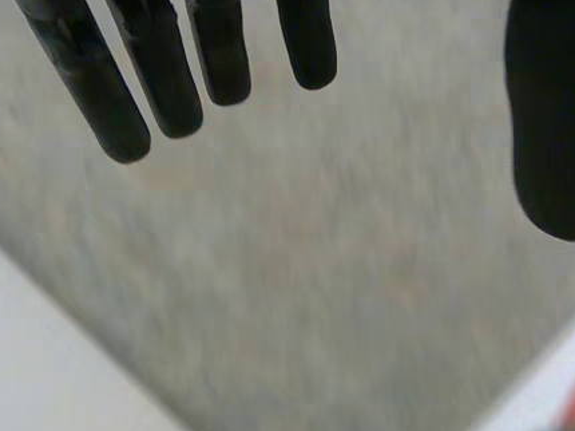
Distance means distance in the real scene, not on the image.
straight-line distance point (24, 60) to point (562, 301): 60 centimeters
point (416, 280) camera depth: 53 centimeters
estimated depth of point (24, 60): 54 centimeters
